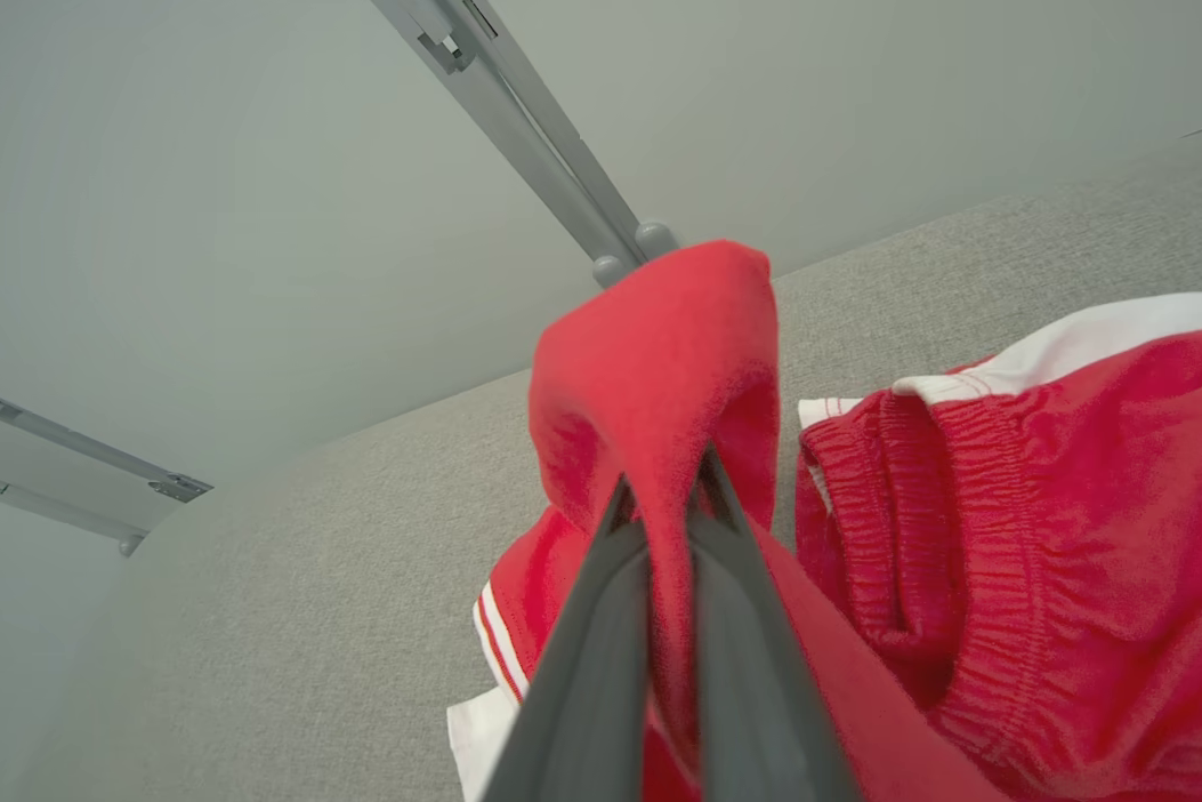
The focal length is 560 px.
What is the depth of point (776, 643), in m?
0.064
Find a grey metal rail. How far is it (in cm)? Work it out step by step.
Pixel: (516, 120)
Edge pixels: (493, 143), (553, 95)
Span in the image = √((553 - 493)² + (143 - 95)²) = 77 px
Real span ≈ 7.2 cm
Depth = focal length · real span / span in the image = 560 · 7.2 / 77 = 52.4 cm
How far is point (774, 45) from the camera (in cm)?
46.2
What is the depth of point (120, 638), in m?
0.420
